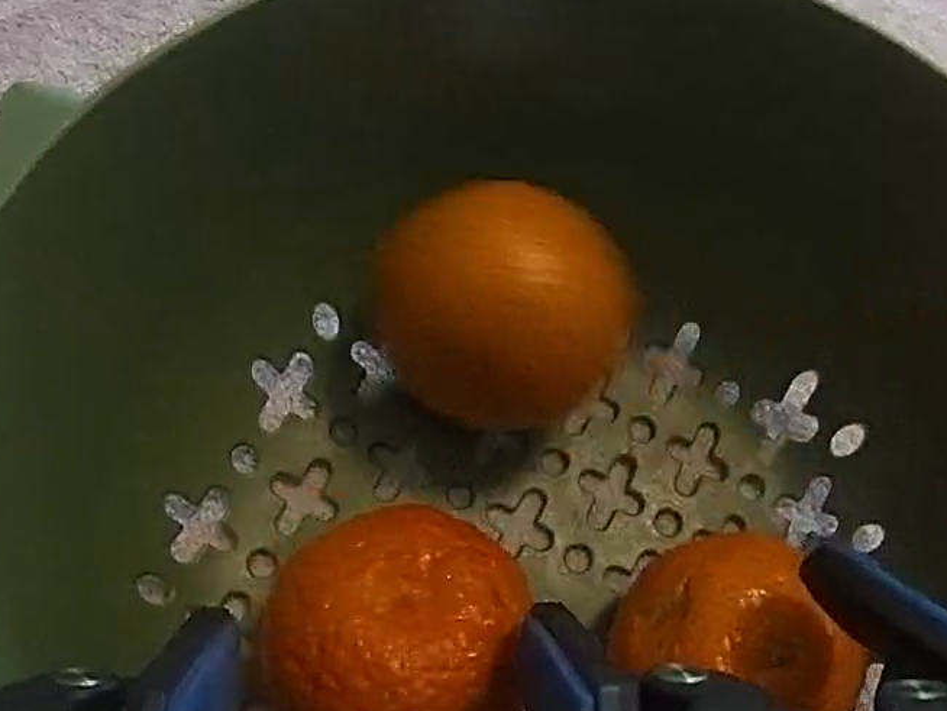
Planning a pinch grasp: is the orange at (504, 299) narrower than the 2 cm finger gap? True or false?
False.
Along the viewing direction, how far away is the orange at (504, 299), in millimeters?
176 mm.
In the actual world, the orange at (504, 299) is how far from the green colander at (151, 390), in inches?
2.4 in.
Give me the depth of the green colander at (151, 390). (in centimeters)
18.1 cm.
